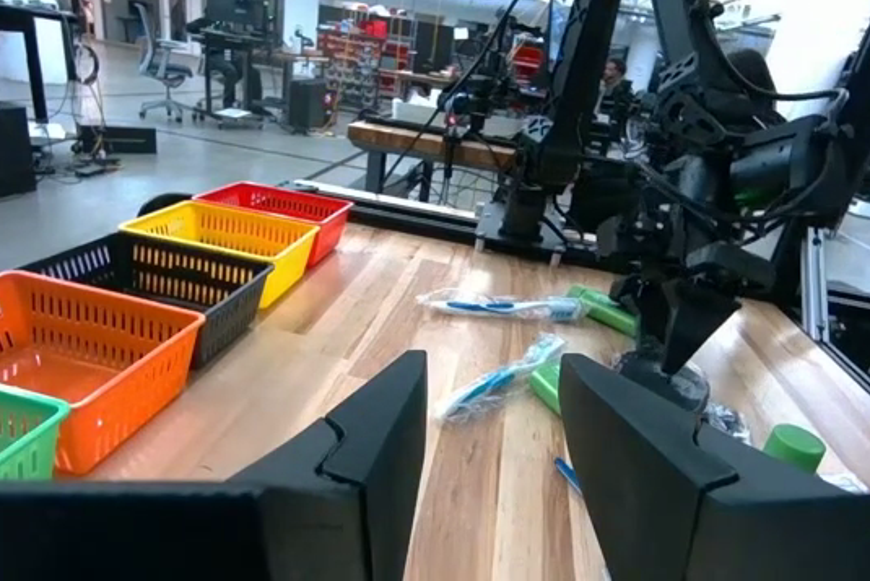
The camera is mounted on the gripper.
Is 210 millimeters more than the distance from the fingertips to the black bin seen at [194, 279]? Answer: no
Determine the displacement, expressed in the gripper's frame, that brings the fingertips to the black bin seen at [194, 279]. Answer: 238 millimeters left, then 92 millimeters down, then 346 millimeters forward
